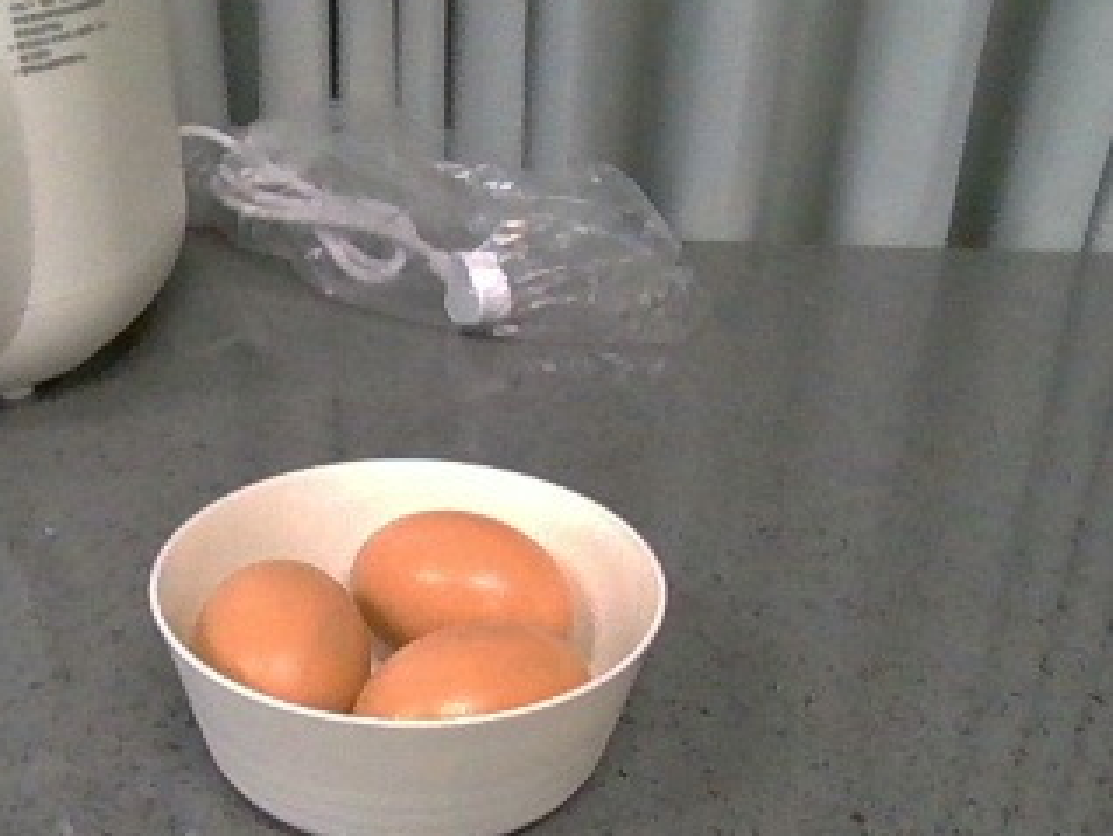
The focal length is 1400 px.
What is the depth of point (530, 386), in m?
0.550
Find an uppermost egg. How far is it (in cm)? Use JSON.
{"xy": [435, 568], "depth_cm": 34.8}
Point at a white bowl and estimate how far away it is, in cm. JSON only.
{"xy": [365, 781], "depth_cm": 29.2}
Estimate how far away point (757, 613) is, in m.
0.404
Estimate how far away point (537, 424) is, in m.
0.520
